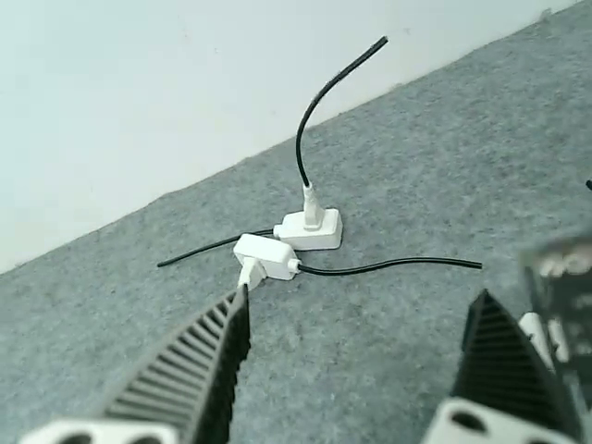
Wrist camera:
distance camera the spot at pixel [434, 36]
Tell me briefly.
Answer:
Roughly 0.474 m.
what is distance between the spot at pixel [434, 36] and the spot at pixel [363, 420]
Tell me briefly.
Answer:
0.418 m
Say the depth of the spot at pixel [440, 59]. Tell me briefly.
Answer:
Maybe 0.491 m.
How far away does the spot at pixel [524, 36] sit from the point where this was shot? Tell me briefly.
Answer:
0.479 m from the camera.
Find how much deeper the spot at pixel [39, 52] is than the spot at pixel [363, 420] in this image. Tell me briefly.
Answer:
0.146 m, approximately.
Let me check the distance from the spot at pixel [39, 52] to the spot at pixel [518, 413]. Tell me briefly.
Answer:
About 0.456 m, straight-line.
